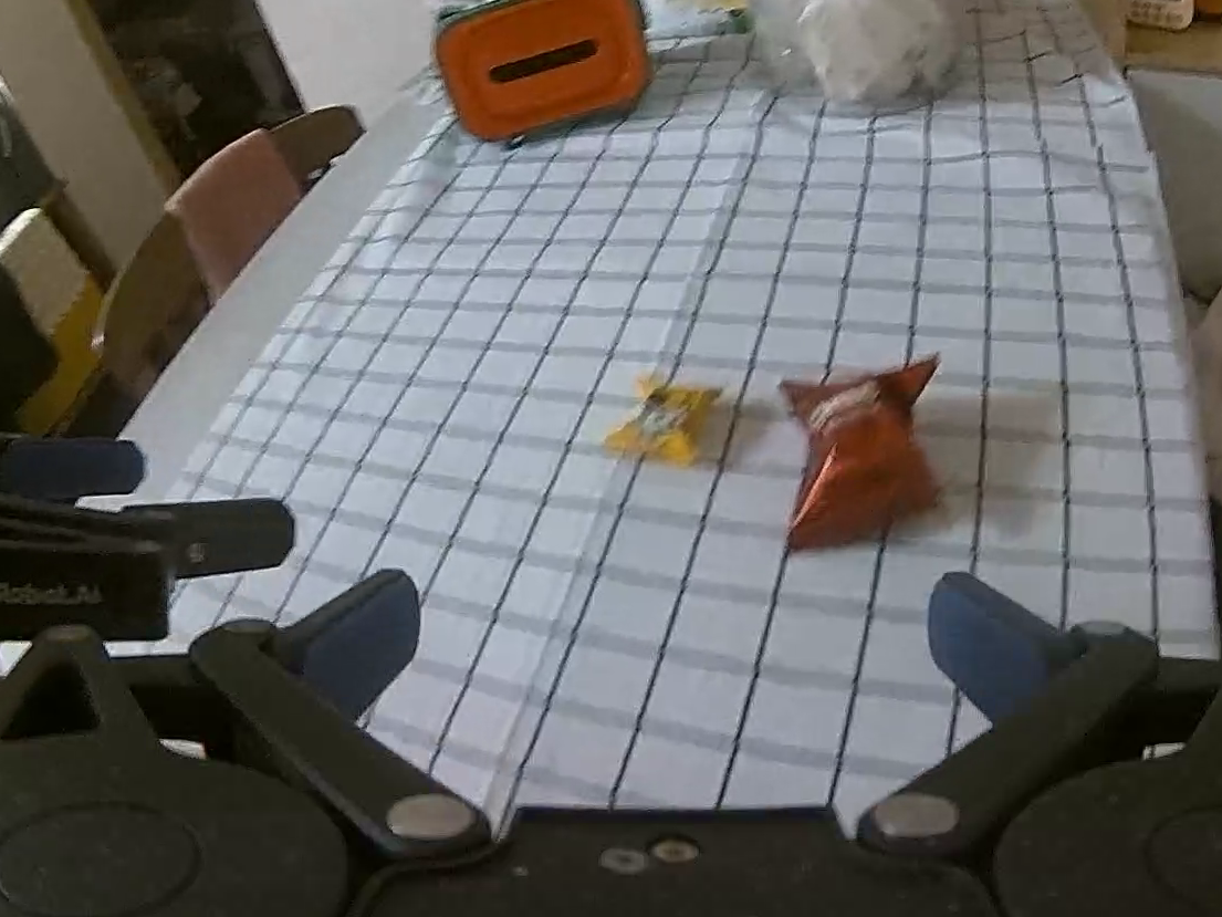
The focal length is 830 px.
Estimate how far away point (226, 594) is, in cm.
45.9
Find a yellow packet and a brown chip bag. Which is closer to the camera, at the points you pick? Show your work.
Yellow packet: at (667, 420), depth ≈ 45.7 cm
Brown chip bag: at (869, 476), depth ≈ 38.5 cm
Depths: 38.5 < 45.7
Closer: brown chip bag
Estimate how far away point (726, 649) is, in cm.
38.0
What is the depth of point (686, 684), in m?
0.372
